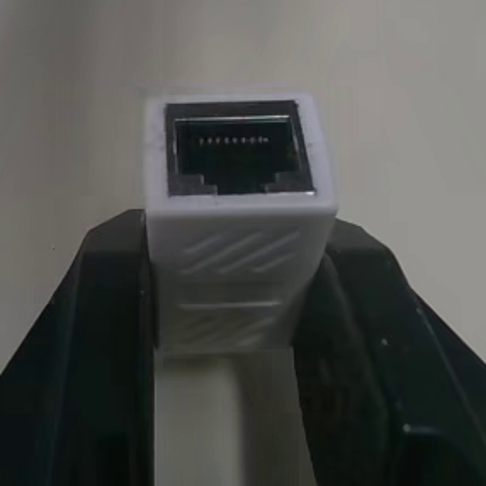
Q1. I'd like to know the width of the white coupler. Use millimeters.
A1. 21 mm

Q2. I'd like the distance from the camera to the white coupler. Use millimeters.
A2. 73 mm

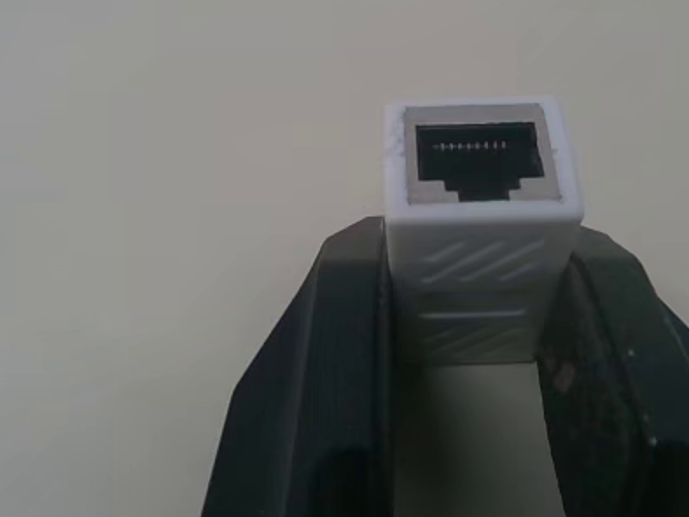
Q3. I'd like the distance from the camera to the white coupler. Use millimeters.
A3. 72 mm

